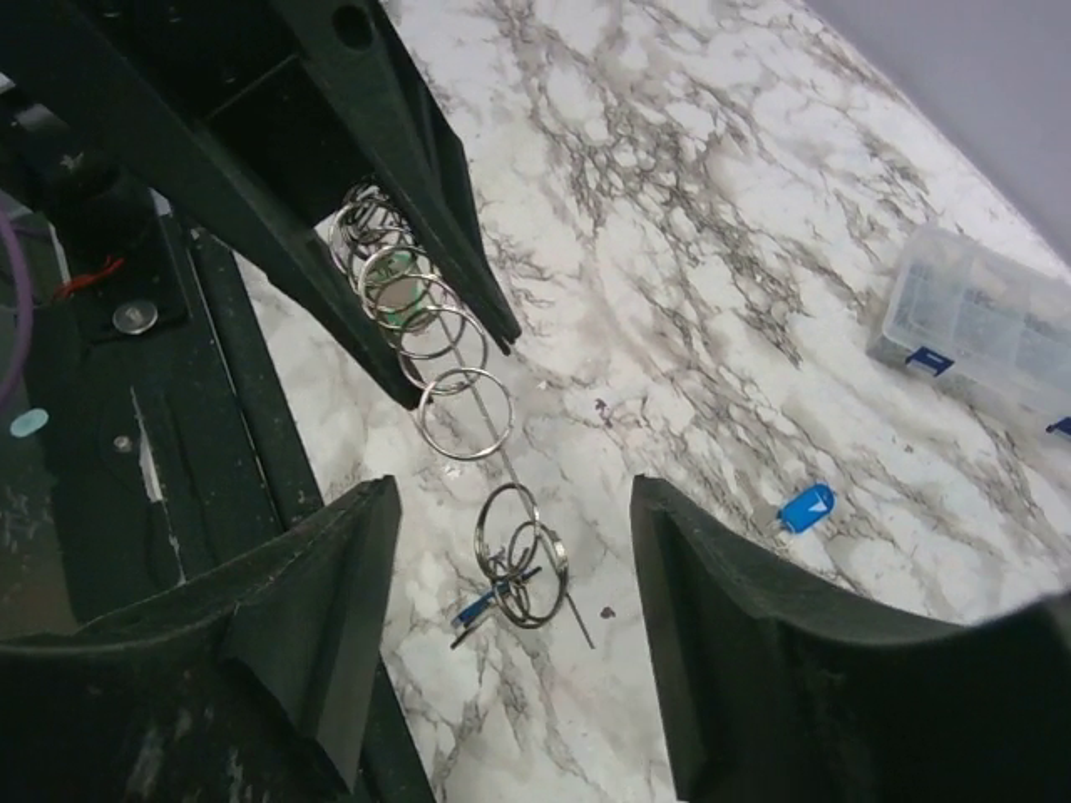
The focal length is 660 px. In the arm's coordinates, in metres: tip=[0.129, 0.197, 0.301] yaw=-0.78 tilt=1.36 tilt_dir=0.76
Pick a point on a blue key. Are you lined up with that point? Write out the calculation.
Blue key: pixel (812, 506)
Going straight down, the gripper lands at: (483, 657)
Error right in the picture ~ 0.232 m
Error up in the picture ~ 0.102 m
Picture right, in the arm's axes = (cos(yaw), sin(yaw)) = (cos(-0.78), sin(-0.78)) = (0.711, -0.703)
Picture up, in the arm's axes = (-sin(yaw), cos(yaw)) = (0.703, 0.711)
Move = error right * picture right + error up * picture up = 0.232 * (0.711, -0.703) + 0.102 * (0.703, 0.711) = (0.237, -0.091) m
New position = tip + move = (0.129, 0.197) + (0.237, -0.091) = (0.366, 0.106) m
Distance to move = sqrt(0.237**2 + (-0.091)**2) = 0.254 m
Lined up (within 0.02 m)? 0.254 >= 0.02, so no
